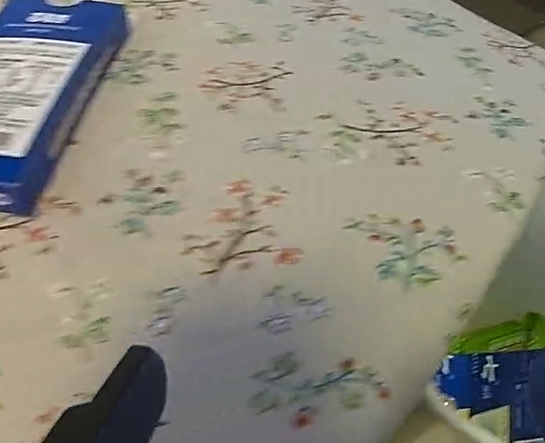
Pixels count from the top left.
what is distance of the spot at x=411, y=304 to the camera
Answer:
Close to 21.8 centimeters.
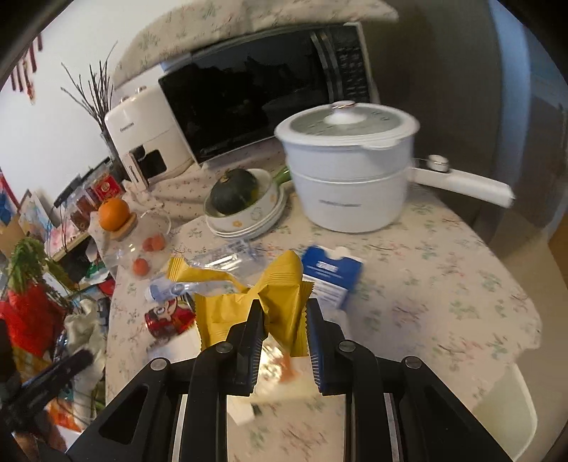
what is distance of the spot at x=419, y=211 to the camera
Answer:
Close to 36.8 centimeters.
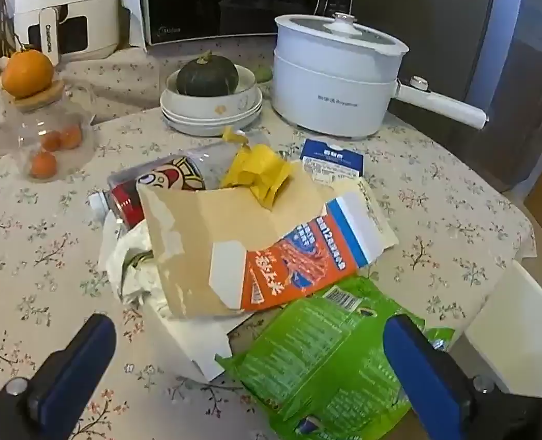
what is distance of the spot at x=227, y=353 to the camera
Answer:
Close to 24.2 centimeters.
